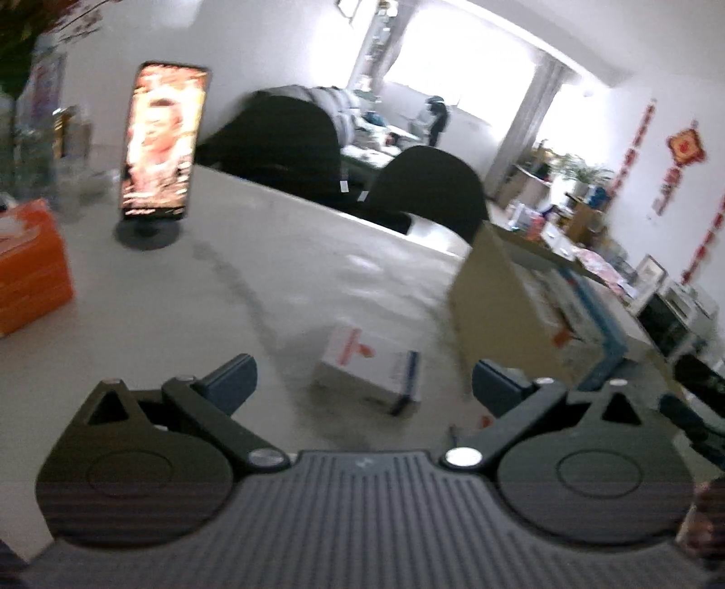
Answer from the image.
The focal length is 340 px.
1. Which direction, right or left, would a robot push the phone located at (170, 93) to get it to the small white carton located at (363, 364)?
right
2. In the image, should the phone located at (170, 93) move up or down to reach the small white carton located at (363, 364)?
down
